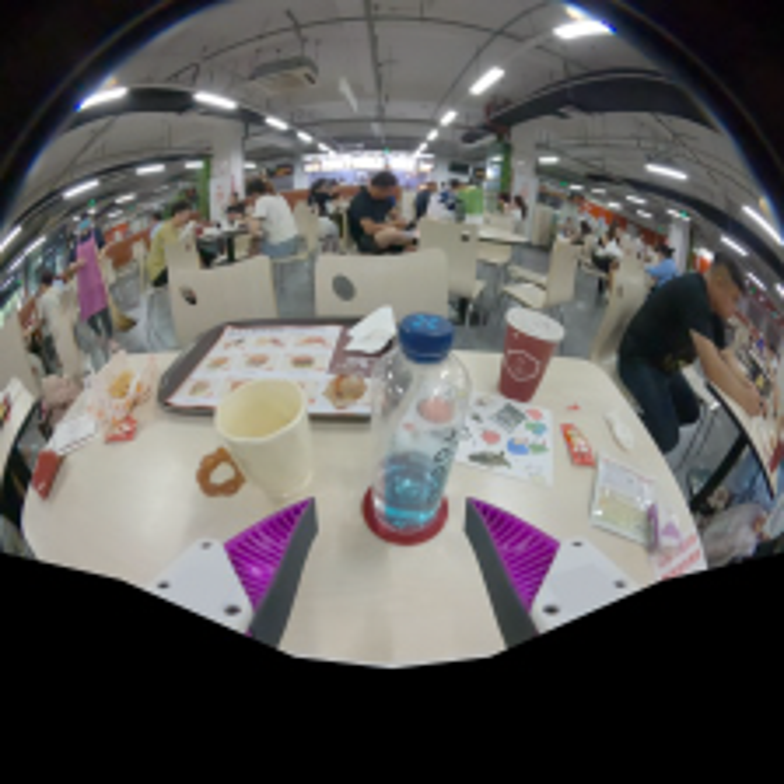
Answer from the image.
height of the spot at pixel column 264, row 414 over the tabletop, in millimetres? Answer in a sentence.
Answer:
Its height is 65mm.
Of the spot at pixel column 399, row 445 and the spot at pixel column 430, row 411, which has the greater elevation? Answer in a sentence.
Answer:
The spot at pixel column 430, row 411 is higher.
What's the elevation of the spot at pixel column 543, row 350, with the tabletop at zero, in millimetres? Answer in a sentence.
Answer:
Its height is 99mm.
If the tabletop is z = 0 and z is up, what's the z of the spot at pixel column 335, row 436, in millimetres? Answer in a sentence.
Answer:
It's 0mm up.
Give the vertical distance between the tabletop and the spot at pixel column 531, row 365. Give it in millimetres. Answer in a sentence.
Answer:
It's 70mm up.
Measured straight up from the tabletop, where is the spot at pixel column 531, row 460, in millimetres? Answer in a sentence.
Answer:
It's 0mm up.
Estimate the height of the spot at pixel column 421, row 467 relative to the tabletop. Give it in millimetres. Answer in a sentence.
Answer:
Its height is 141mm.
